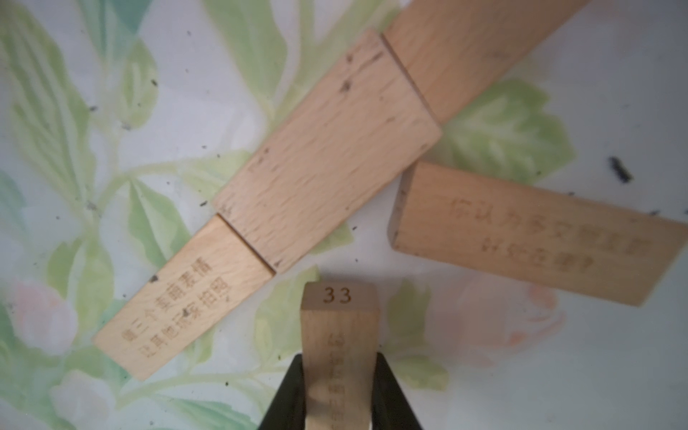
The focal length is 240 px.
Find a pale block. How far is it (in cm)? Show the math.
Position in the image: (340, 306)
Edge pixels: (302, 355), (376, 355)
Apparent span = 376 - 302 = 74 px
True span ~ 2.5 cm
Depth = focal length * true span / apparent span = 240 * 2.5 / 74 = 8.1 cm
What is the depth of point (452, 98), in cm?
6.1
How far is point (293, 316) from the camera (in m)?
0.101
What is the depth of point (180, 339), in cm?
8.8
